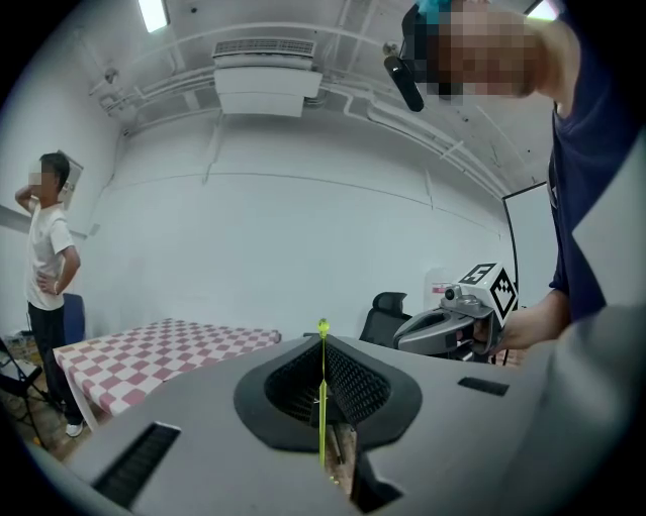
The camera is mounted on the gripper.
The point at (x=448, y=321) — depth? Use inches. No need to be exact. 6 inches.
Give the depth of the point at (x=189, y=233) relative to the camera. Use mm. 1087 millimeters.
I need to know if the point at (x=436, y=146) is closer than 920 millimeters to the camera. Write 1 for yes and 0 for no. 0
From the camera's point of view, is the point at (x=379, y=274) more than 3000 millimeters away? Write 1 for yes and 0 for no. 0
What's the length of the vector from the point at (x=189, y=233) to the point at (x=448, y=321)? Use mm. 1660 millimeters.
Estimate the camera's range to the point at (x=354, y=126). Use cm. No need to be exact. 164 centimeters.
